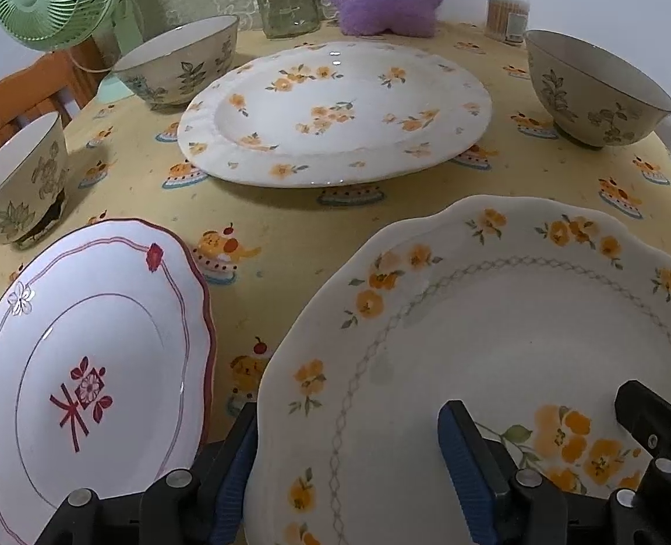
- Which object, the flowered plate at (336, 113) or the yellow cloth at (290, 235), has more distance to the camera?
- The flowered plate is further away.
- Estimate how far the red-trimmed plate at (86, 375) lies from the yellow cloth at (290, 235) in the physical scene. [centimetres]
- Approximately 12.8 cm.
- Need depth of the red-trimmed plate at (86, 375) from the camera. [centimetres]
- Roughly 14.1 cm from the viewpoint.
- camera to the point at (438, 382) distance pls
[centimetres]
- Depth: 12.2 cm.
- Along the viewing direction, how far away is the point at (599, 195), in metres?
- About 0.186 m from the camera.
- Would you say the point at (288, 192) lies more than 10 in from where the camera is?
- no
